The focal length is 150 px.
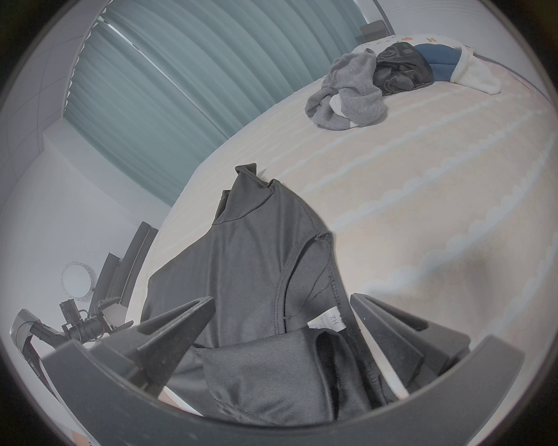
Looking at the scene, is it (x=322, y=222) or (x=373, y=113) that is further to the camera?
(x=373, y=113)

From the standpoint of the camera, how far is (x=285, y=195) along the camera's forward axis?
0.728ft

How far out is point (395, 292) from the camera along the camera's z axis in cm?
9.5

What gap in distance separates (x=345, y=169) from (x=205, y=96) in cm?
158.3

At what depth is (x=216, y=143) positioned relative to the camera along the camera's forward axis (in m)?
1.431

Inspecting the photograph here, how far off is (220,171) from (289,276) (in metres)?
0.582

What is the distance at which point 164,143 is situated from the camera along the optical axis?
137.6 cm

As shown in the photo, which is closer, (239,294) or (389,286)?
(389,286)

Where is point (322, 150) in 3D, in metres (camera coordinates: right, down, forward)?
(0.079, -0.131, 0.249)

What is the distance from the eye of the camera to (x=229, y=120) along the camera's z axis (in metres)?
1.246

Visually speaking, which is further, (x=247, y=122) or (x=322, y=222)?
(x=247, y=122)

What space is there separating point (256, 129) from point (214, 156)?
1.653ft

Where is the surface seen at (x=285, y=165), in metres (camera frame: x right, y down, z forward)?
(0.014, -0.117, 0.293)

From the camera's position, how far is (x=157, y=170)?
1647 mm

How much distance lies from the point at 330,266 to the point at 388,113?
0.970 feet

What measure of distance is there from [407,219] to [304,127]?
34.3cm

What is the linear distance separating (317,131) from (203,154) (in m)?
1.652

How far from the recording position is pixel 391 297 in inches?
3.75

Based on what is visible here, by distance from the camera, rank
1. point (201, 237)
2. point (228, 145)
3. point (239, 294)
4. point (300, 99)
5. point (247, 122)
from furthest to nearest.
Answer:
1. point (247, 122)
2. point (228, 145)
3. point (300, 99)
4. point (201, 237)
5. point (239, 294)

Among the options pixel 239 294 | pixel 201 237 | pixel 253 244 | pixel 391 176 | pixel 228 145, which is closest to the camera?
pixel 391 176

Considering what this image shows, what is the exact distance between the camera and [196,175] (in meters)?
1.073

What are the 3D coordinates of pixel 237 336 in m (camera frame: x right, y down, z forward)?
(-0.049, 0.134, 0.150)

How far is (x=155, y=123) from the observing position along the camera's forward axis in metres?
1.169
